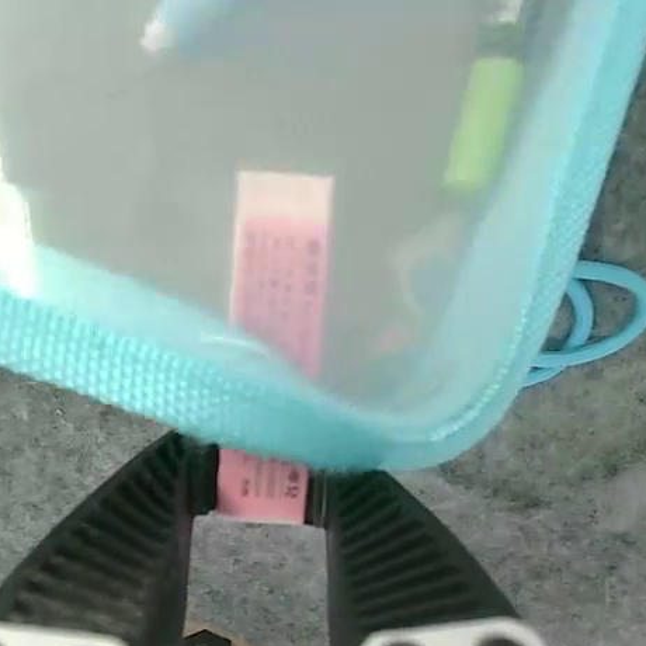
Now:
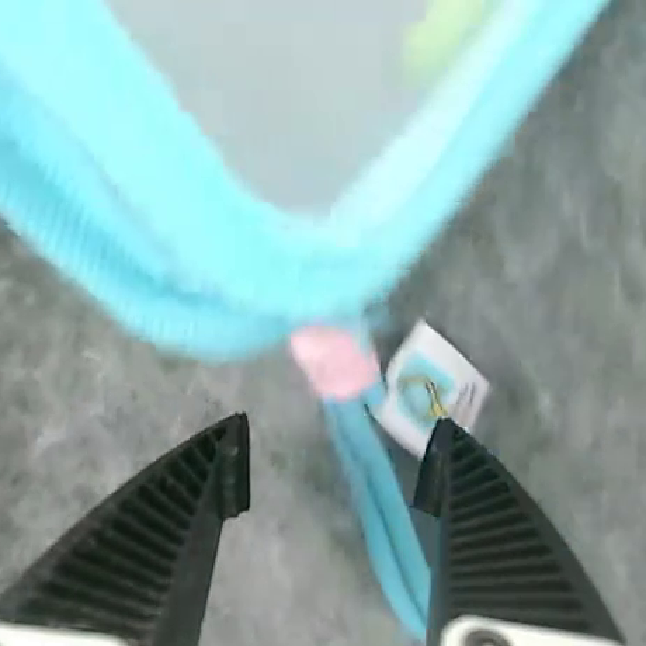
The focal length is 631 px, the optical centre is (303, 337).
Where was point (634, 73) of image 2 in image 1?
out of view
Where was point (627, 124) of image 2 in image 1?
out of view
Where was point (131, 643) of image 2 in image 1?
on the gripper
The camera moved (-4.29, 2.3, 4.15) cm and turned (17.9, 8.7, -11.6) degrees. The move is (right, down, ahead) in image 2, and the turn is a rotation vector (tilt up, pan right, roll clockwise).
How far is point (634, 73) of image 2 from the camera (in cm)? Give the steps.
Same point in image 1: out of view, so can't triangulate
Depth ≈ 16.3 cm
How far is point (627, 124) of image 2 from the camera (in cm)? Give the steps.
Same point in image 1: out of view, so can't triangulate
Depth ≈ 16.3 cm
